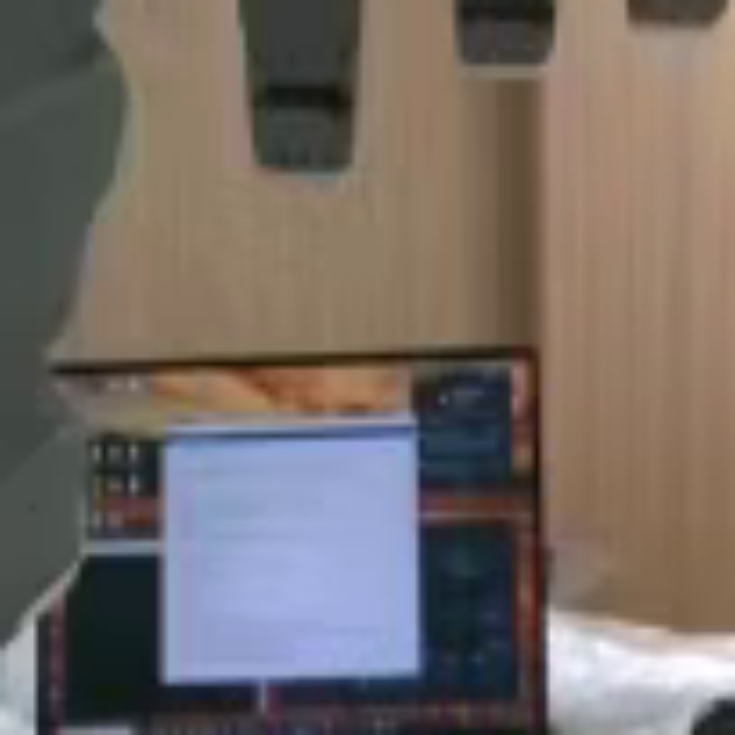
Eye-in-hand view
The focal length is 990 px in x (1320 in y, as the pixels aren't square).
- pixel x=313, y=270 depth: 271 centimetres
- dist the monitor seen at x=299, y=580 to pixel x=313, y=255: 171 centimetres
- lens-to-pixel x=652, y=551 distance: 257 centimetres
